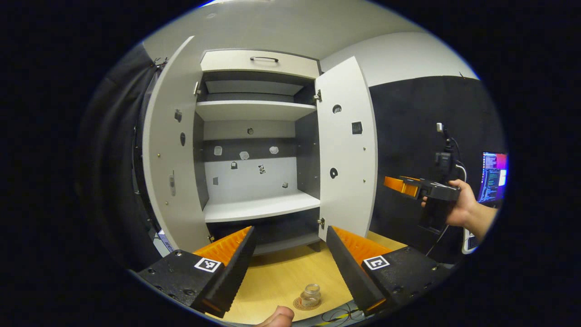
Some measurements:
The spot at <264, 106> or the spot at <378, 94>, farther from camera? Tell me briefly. Looks like the spot at <378, 94>.
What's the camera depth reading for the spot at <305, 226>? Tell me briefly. 69.3 cm, roughly.
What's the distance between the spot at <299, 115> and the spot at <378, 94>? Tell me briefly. Approximately 97.6 cm.
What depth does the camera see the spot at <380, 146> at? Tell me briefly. The depth is 107.1 cm.
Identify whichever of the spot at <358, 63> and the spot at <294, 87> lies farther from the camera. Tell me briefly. The spot at <294, 87> is more distant.
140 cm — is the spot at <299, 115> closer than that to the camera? yes
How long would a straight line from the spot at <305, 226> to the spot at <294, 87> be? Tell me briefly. About 80.6 cm.
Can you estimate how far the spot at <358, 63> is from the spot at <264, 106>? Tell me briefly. Straight line: 37.2 cm.
